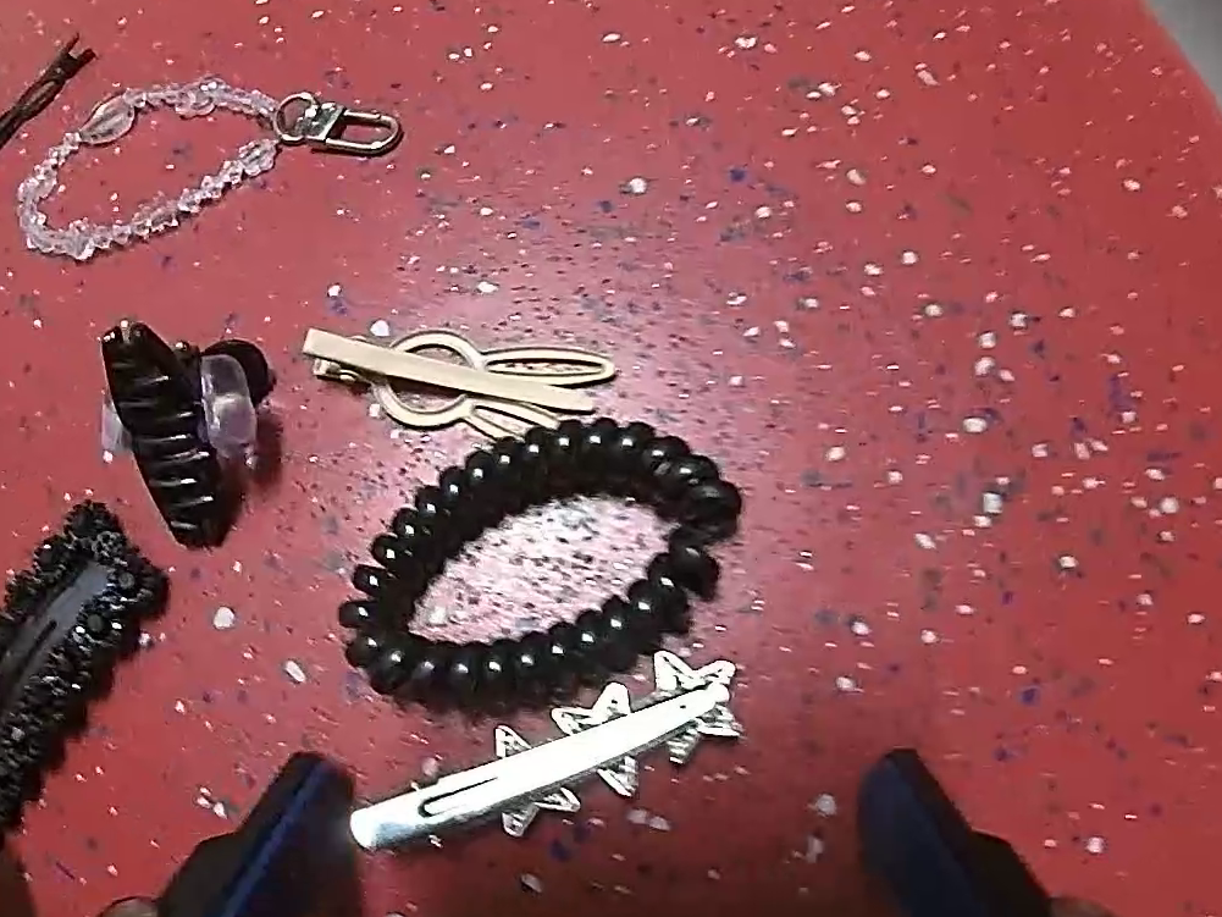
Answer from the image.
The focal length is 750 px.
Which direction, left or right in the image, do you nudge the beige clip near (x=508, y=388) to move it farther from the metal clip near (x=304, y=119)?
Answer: Right.
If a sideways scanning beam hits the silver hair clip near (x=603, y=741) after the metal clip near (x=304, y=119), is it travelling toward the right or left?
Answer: Right.
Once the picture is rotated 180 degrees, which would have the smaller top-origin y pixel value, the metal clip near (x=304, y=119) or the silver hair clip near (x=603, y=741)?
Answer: The silver hair clip.
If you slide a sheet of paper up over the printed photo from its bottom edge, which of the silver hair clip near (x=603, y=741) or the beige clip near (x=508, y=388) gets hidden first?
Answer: The silver hair clip.
